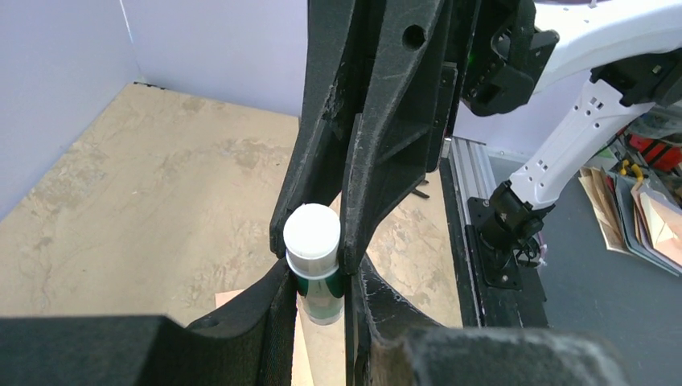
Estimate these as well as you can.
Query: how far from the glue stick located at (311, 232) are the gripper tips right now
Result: Close to 2.0 inches.
